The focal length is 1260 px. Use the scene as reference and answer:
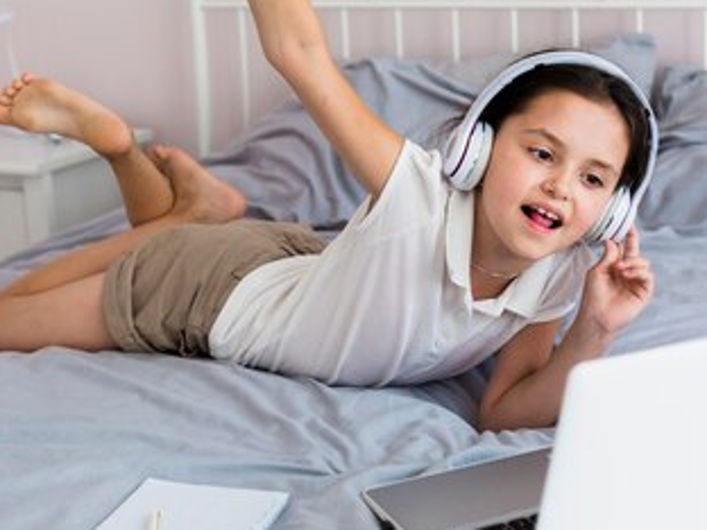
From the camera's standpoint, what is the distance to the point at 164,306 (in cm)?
163

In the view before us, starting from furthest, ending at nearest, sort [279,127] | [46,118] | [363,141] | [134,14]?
[134,14] → [279,127] → [46,118] → [363,141]

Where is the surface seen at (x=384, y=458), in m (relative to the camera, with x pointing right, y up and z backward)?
(0.03, -0.19, -1.26)

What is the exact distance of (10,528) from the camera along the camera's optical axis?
1082mm

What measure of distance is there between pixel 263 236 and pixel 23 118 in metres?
0.43

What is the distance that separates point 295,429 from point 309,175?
35.7 inches

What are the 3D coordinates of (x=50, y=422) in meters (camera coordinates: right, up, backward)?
(-0.32, -0.16, -1.32)

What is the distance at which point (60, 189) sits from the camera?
2.54 metres

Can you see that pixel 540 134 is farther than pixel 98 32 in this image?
No

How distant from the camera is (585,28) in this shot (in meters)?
2.38

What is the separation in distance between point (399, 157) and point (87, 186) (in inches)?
58.4

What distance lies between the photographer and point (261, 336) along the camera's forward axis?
1532 mm

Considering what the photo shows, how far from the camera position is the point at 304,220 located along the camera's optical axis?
208 cm

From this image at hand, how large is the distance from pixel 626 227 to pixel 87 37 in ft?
5.97

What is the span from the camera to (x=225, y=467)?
1.21 metres

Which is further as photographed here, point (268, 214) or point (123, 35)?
point (123, 35)

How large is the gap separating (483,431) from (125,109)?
1643 mm

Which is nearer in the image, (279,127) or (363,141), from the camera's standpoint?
(363,141)

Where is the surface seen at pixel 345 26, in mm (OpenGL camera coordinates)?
(-16, 491, -2562)

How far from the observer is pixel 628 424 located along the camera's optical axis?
767 mm

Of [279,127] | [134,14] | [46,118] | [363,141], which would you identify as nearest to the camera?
[363,141]

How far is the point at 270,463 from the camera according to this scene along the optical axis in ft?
3.99

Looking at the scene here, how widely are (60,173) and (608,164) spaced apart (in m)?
1.50
